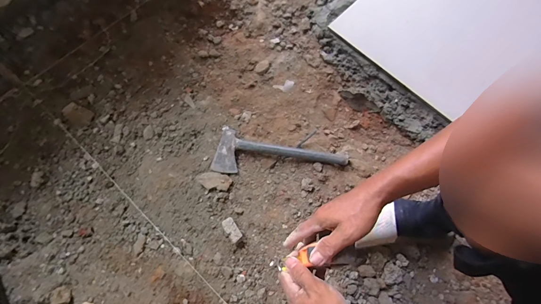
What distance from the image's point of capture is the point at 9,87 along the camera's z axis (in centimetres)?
64.1

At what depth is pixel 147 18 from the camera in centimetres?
71.6

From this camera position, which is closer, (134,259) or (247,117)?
(134,259)

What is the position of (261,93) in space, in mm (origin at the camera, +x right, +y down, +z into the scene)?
(-21, -140, 679)

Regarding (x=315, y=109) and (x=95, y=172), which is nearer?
(x=95, y=172)

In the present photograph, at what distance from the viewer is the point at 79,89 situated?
64.7 centimetres

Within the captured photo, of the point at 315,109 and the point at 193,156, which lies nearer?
the point at 193,156

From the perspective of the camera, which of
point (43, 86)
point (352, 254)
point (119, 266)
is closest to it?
point (352, 254)

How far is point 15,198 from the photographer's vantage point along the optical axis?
563mm

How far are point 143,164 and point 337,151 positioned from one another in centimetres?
42.3

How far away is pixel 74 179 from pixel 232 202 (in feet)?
1.083

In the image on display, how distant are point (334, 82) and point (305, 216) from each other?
0.338 meters

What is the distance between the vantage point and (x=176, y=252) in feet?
1.794

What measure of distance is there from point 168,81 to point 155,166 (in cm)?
22.2

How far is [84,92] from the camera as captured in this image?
0.646m

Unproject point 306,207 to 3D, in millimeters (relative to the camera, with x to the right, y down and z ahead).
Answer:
(75, 116, 587)

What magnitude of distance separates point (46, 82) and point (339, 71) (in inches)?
26.86

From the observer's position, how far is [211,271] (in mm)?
542

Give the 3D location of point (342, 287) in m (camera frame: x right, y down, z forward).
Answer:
(0.144, 0.269, 0.559)

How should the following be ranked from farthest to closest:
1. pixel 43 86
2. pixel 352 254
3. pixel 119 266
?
pixel 43 86
pixel 119 266
pixel 352 254

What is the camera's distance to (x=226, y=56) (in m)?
0.708

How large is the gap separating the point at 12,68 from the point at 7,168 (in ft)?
0.741

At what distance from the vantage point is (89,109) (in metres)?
0.631
